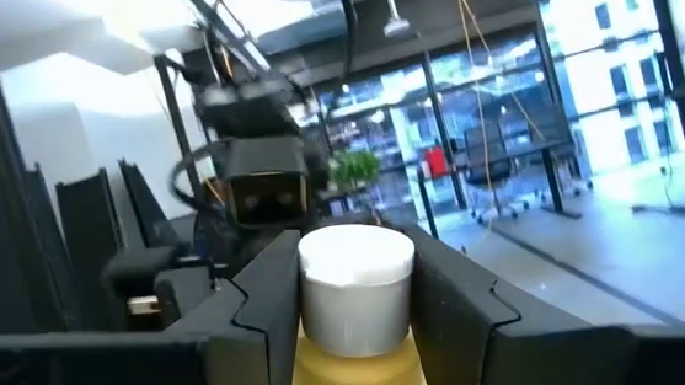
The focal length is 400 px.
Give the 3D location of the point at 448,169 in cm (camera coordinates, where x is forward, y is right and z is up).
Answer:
(478.9, 123.8, 27.9)

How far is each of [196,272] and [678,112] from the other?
597.7 cm

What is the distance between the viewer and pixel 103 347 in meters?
0.034

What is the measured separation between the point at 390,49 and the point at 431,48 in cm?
48.7

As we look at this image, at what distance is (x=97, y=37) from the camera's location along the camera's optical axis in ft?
12.645

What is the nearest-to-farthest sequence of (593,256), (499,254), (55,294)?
1. (55,294)
2. (593,256)
3. (499,254)

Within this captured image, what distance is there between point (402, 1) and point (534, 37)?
5.329ft

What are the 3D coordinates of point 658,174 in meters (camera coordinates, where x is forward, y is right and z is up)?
(4.621, 3.527, 0.209)

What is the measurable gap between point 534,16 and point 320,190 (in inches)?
217.07

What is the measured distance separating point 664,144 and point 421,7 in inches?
127.12

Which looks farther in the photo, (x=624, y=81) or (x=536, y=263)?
(x=624, y=81)

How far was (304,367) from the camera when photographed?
0.088m

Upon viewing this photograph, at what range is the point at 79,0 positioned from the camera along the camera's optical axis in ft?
11.147

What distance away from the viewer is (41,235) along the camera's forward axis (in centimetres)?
56.5

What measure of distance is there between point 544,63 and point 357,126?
7.659ft

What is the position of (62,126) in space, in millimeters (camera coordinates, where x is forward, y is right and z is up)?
(3922, -2889, 683)

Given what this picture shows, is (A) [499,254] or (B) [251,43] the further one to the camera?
(A) [499,254]

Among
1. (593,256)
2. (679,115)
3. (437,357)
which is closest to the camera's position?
(437,357)

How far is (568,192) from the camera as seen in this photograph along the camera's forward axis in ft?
16.147

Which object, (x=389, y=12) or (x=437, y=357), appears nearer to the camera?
(x=437, y=357)

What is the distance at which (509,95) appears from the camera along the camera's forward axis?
483.6 centimetres

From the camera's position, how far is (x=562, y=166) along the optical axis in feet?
16.089

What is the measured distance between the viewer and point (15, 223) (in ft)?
1.804
